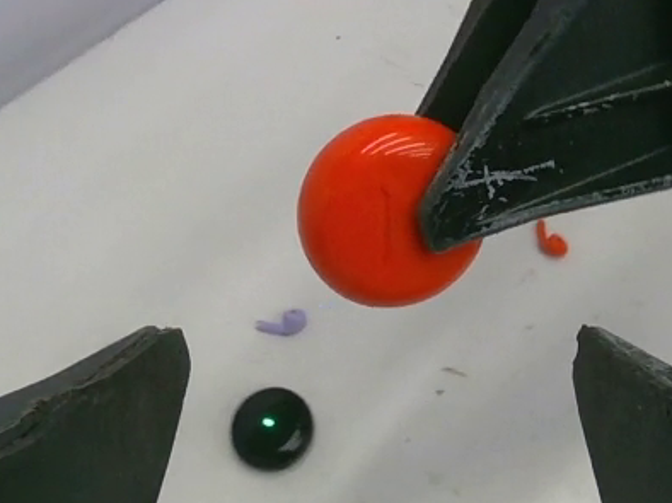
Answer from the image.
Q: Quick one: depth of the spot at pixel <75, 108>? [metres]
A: The depth is 0.598m.
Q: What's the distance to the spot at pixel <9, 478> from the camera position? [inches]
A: About 3.3in from the camera.
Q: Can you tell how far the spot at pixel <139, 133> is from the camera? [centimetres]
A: Depth: 56.9cm.
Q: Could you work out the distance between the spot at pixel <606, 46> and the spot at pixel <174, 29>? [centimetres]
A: Estimated: 56.8cm.
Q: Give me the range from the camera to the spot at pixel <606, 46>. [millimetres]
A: The camera is 149mm from the spot at pixel <606, 46>.
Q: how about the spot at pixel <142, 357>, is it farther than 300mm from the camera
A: No
